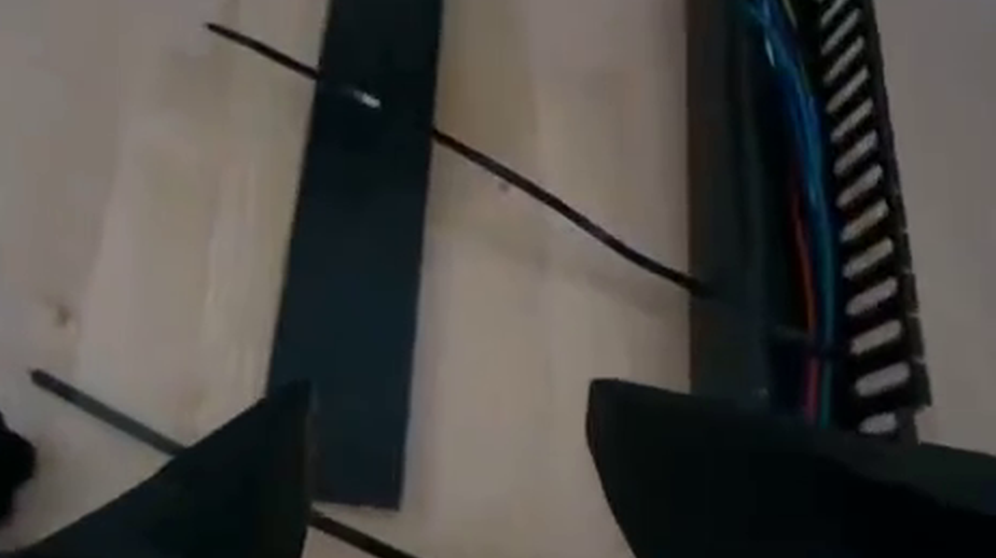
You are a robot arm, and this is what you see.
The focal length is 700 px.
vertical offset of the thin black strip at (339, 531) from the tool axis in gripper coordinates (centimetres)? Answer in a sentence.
The up/down offset of the thin black strip at (339, 531) from the tool axis, in the tool frame, is 9.6 cm down.

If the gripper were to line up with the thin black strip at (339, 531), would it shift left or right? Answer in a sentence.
To grasp the thin black strip at (339, 531), the jaws have to slide left.

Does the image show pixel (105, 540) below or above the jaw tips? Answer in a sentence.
In the image, pixel (105, 540) is below the jaw tips.

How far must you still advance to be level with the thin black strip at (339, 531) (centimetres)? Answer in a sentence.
The axial distance from the jaws to the thin black strip at (339, 531) is 8.9 cm.

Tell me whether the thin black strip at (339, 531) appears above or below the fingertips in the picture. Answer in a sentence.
The thin black strip at (339, 531) appears below the fingertips in the picture.

